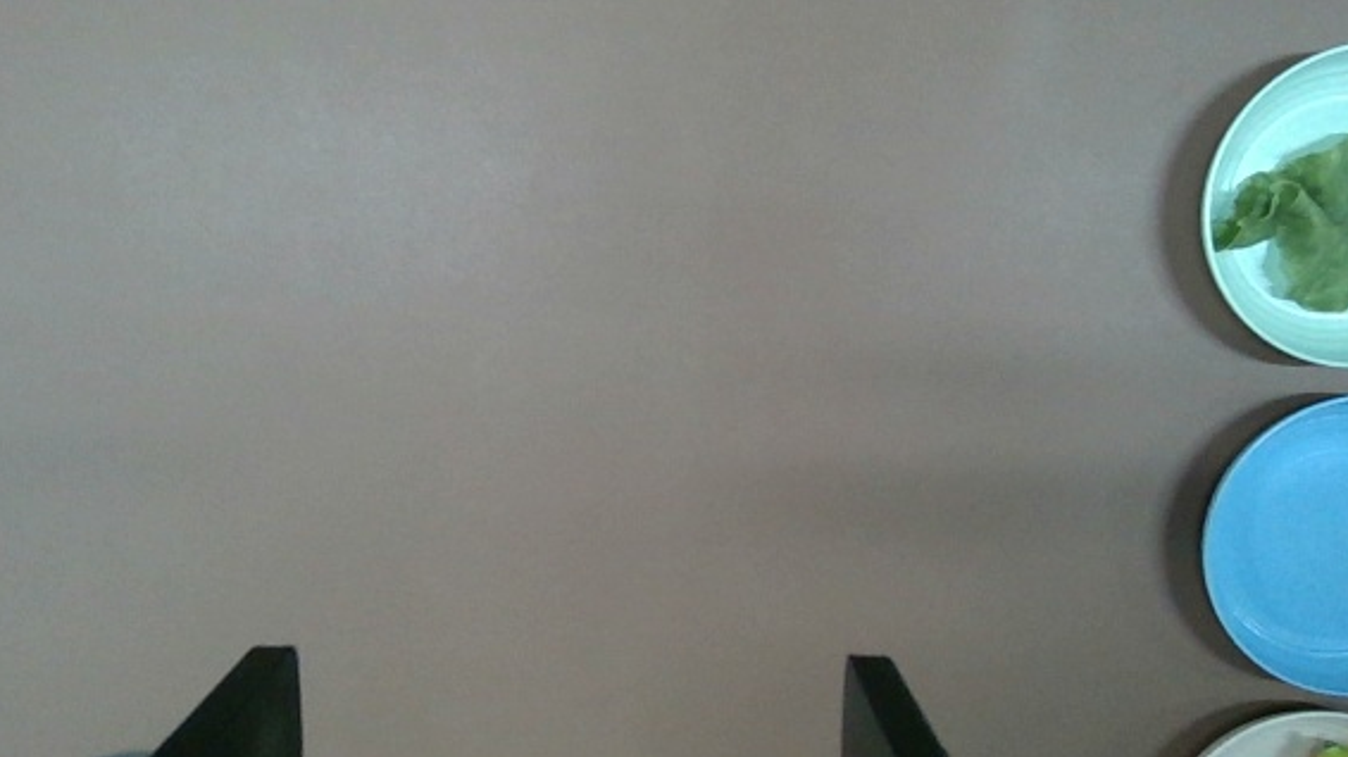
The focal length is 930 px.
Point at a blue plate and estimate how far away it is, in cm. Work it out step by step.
Pixel: (1294, 548)
Endpoints: (1294, 415), (1294, 684)
Apparent span = 684 - 415 = 269 px
Physical span: about 17.7 cm
Depth = focal length * physical span / apparent span = 930 * 17.7 / 269 = 61.2 cm
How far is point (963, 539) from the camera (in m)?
0.61
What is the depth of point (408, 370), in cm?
61.3
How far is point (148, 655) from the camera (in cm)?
64.0
